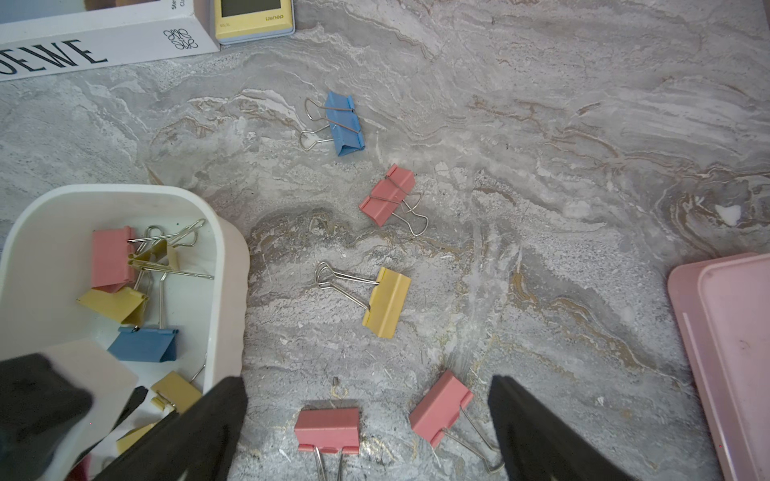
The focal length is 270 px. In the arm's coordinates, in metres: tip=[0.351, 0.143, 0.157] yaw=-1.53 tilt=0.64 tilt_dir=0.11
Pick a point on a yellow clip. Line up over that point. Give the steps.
Yellow clip: pixel (389, 293)
Where the gripper would land: (379, 332)
Gap right in the picture ≈ 0.008 m
Gap up in the picture ≈ 0.029 m
Picture right, in the arm's axes = (cos(yaw), sin(yaw)) = (cos(-1.53), sin(-1.53)) = (0.041, -0.999)
Picture up, in the arm's axes = (-sin(yaw), cos(yaw)) = (0.999, 0.041)
Move = gap right × picture right + gap up × picture up = 0.008 × (0.041, -0.999) + 0.029 × (0.999, 0.041) = (0.029, -0.007) m
Goal = tip + move = (0.351, 0.143) + (0.029, -0.007) = (0.380, 0.136) m
Length of the move = √(0.029² + (-0.007)²) = 0.030 m
Already lined up (within 0.02 m)? 0.030 ≥ 0.02, so no
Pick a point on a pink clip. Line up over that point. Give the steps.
Pink clip: pixel (434, 415)
Where the gripper would land: (379, 332)
Gap right in the picture ≈ 0.045 m
Gap up in the picture ≈ -0.060 m
Picture right, in the arm's axes = (cos(yaw), sin(yaw)) = (cos(-1.53), sin(-1.53)) = (0.041, -0.999)
Picture up, in the arm's axes = (-sin(yaw), cos(yaw)) = (0.999, 0.041)
Move = gap right × picture right + gap up × picture up = 0.045 × (0.041, -0.999) + (-0.060) × (0.999, 0.041) = (-0.058, -0.047) m
Goal = tip + move = (0.351, 0.143) + (-0.058, -0.047) = (0.293, 0.096) m
Length of the move = √((-0.058)² + (-0.047)²) = 0.075 m
Already lined up (within 0.02 m)? 0.075 ≥ 0.02, so no
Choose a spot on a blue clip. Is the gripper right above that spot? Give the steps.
Blue clip: pixel (145, 344)
Where the gripper would land: (379, 332)
Gap right in the picture ≈ -0.201 m
Gap up in the picture ≈ -0.014 m
Picture right, in the arm's axes = (cos(yaw), sin(yaw)) = (cos(-1.53), sin(-1.53)) = (0.041, -0.999)
Picture up, in the arm's axes = (-sin(yaw), cos(yaw)) = (0.999, 0.041)
Move = gap right × picture right + gap up × picture up = -0.201 × (0.041, -0.999) + (-0.014) × (0.999, 0.041) = (-0.022, 0.200) m
Goal = tip + move = (0.351, 0.143) + (-0.022, 0.200) = (0.329, 0.343) m
Length of the move = √((-0.022)² + 0.200²) = 0.201 m
Lined up (within 0.02 m)? 0.201 ≥ 0.02, so no
